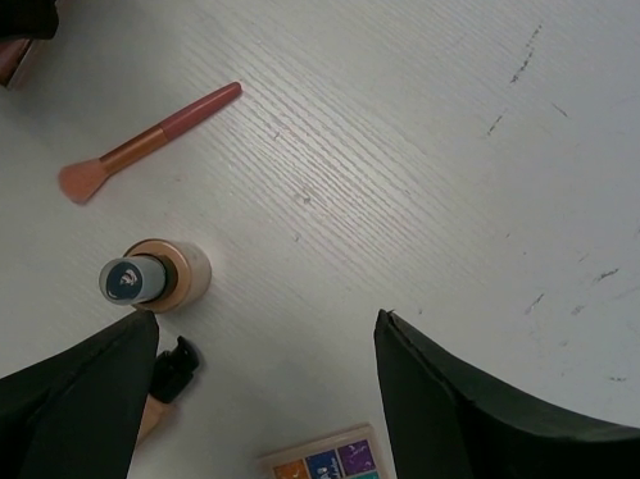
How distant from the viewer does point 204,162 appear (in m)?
0.29

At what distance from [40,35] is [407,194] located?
21.2 cm

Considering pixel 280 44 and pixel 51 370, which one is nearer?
pixel 51 370

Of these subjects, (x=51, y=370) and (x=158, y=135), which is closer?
(x=51, y=370)

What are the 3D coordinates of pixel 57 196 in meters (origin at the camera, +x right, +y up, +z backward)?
(-0.154, 0.025, -0.285)

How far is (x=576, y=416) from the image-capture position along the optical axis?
0.258 feet

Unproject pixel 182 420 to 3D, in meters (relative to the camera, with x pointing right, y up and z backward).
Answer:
(-0.080, -0.106, -0.283)

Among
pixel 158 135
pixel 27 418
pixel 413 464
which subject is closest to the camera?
pixel 27 418

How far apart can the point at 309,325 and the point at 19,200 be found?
0.19 meters

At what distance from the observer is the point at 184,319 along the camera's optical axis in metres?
0.28

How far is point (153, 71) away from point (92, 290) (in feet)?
0.43

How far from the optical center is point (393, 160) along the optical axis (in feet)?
0.96

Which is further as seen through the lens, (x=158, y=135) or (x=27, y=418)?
(x=158, y=135)

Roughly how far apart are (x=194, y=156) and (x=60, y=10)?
117mm

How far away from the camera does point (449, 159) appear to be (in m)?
0.29

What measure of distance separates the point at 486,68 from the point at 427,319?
0.15 m

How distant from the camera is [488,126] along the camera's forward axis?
0.30 m

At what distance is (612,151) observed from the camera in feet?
0.98

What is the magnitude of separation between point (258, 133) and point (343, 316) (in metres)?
0.12

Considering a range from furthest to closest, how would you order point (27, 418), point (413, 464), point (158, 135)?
point (158, 135), point (413, 464), point (27, 418)

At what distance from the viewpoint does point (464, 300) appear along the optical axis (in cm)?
29.2

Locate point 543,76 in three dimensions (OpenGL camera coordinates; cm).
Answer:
(12.7, 9.3, -29.9)

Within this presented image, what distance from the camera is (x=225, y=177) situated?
28.9 cm
